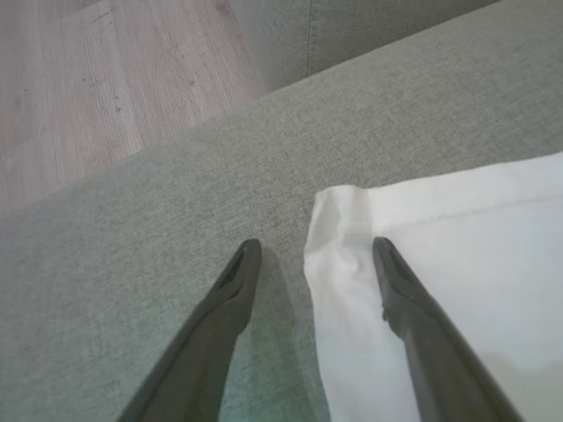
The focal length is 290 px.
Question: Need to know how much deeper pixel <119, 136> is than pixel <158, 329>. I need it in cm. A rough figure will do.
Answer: About 50 cm further away.

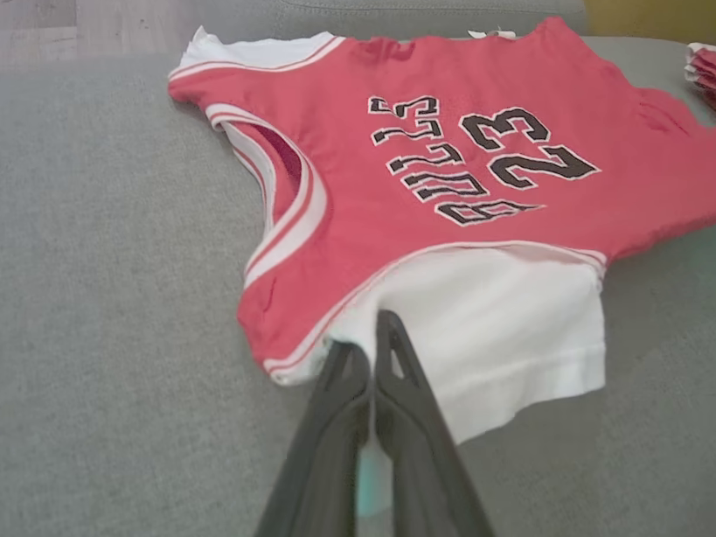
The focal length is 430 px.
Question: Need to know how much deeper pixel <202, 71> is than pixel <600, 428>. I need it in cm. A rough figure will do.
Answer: About 9 cm further away.

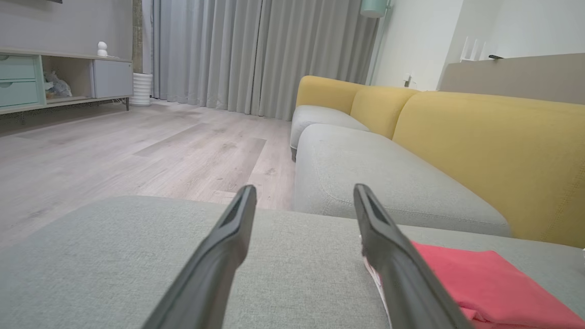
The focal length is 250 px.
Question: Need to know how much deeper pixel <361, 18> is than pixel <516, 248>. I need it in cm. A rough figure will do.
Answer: About 286 cm further away.

